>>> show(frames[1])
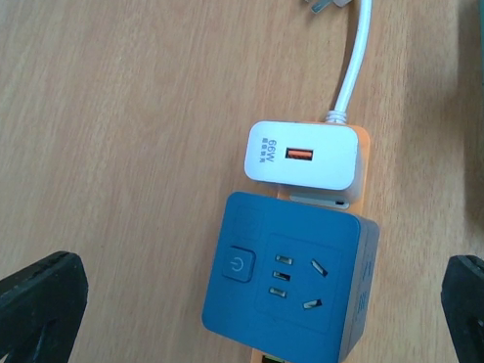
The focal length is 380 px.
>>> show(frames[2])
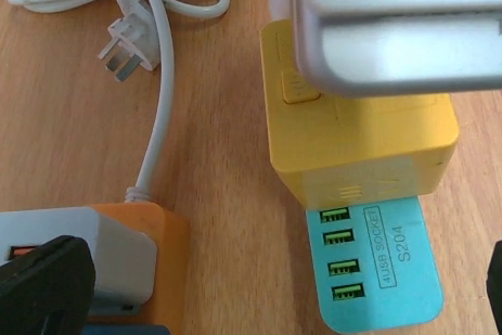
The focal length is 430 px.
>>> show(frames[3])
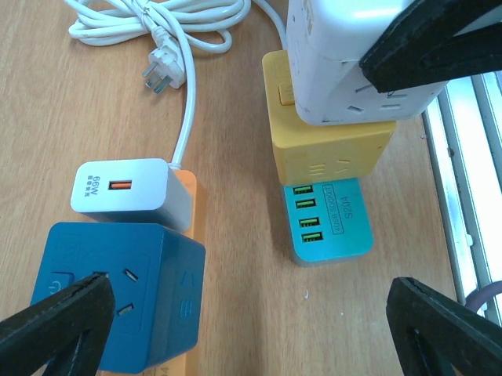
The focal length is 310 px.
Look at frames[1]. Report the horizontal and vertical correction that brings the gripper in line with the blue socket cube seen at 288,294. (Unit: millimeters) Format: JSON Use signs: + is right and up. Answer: {"right_mm": 9, "up_mm": -47}
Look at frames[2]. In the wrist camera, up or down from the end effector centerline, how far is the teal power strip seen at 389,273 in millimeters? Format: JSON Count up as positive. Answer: {"up_mm": -59}
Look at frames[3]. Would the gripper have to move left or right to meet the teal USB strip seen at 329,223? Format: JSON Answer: {"value": "right"}
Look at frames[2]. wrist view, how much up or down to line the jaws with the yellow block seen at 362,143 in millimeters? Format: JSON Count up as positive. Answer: {"up_mm": 6}
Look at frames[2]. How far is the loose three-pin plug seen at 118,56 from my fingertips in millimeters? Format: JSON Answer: {"value_mm": 202}
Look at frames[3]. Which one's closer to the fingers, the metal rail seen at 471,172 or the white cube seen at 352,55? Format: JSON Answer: {"value": "white cube"}
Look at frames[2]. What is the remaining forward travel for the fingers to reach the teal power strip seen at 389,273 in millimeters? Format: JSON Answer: {"value_mm": 53}
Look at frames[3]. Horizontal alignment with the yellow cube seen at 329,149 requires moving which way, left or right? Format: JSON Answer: {"value": "right"}
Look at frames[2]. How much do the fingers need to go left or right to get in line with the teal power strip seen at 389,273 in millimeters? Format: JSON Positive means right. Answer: {"right_mm": 39}
